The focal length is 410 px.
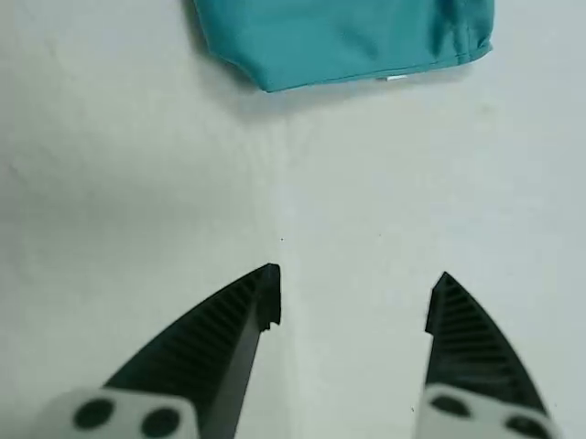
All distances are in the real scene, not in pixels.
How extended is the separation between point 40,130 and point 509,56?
0.26 m

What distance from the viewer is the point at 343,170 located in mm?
232

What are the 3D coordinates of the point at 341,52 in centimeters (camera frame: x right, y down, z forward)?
(2.0, -8.5, 21.1)

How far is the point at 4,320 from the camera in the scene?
8.53 inches

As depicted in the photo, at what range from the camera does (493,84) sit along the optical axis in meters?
0.24

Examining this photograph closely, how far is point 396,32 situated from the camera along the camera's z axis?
0.22 m

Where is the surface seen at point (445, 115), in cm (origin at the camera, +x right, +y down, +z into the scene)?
(8.2, -5.9, 23.6)

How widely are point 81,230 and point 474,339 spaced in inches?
7.89

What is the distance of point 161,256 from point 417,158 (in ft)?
0.50

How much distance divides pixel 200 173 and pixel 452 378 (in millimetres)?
174

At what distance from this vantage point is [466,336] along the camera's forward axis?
0.10 m

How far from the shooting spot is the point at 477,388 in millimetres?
81

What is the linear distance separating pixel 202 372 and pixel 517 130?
0.23 meters

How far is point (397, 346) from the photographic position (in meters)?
0.24

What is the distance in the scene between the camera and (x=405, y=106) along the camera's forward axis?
0.766ft

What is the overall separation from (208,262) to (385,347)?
4.41 inches

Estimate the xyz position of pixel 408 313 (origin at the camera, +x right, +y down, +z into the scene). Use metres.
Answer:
(0.061, 0.054, 0.238)

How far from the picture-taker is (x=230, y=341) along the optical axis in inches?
3.88
